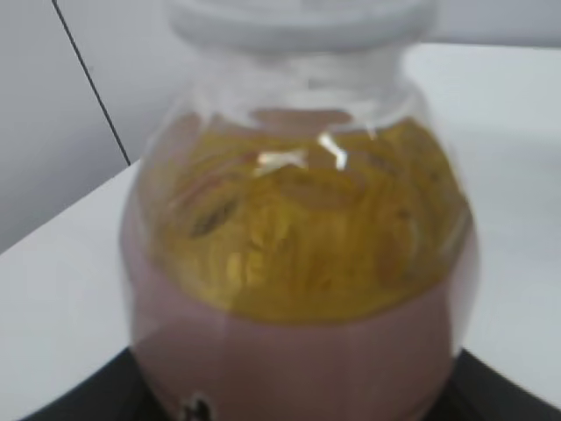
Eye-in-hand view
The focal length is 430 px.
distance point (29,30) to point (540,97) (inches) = 22
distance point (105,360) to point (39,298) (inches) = 4
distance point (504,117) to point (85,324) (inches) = 17
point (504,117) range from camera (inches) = 18
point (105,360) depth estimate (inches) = 12
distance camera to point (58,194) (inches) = 21
